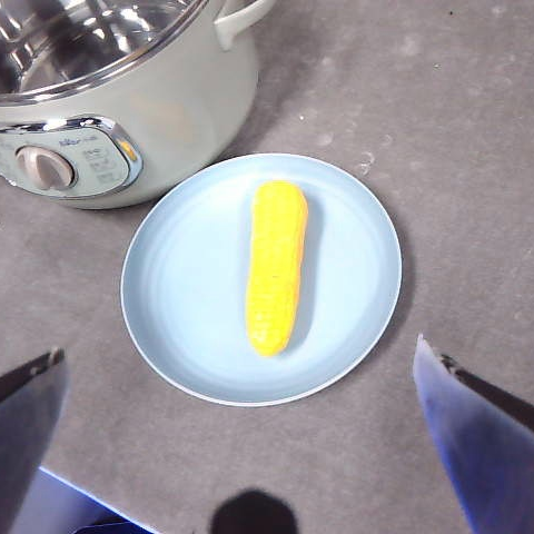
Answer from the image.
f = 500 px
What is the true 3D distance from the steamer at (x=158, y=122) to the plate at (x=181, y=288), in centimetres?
12.1 centimetres
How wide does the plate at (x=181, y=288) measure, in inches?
7.8 inches
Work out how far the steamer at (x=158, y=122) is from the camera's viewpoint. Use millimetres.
352 millimetres
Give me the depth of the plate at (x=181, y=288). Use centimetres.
37.8 centimetres
